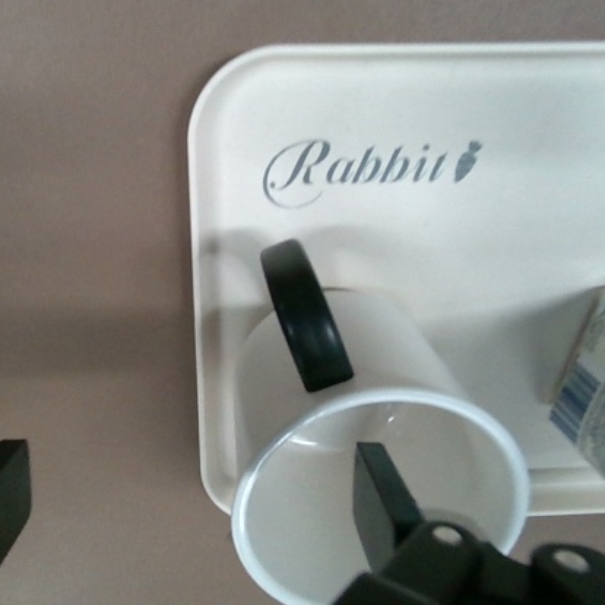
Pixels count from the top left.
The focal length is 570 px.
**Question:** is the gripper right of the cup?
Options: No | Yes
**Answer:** No

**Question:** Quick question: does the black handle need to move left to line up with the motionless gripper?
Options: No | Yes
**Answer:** Yes

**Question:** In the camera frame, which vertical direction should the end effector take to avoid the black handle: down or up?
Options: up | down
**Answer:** down

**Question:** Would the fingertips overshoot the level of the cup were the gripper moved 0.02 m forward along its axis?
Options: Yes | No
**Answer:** Yes

